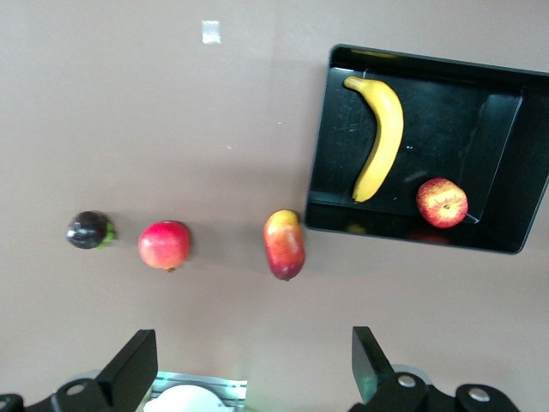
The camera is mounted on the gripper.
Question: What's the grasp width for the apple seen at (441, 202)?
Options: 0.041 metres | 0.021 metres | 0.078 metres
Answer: 0.078 metres

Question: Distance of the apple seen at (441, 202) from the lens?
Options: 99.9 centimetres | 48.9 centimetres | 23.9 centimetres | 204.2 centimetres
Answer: 48.9 centimetres

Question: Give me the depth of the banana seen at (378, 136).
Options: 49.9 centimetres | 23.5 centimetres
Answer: 49.9 centimetres

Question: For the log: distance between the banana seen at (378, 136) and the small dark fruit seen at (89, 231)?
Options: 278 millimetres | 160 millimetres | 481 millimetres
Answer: 481 millimetres

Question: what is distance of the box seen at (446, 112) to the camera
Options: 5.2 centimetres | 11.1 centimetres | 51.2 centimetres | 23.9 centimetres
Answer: 51.2 centimetres

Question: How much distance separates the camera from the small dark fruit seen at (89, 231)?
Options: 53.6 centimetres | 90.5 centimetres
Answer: 53.6 centimetres

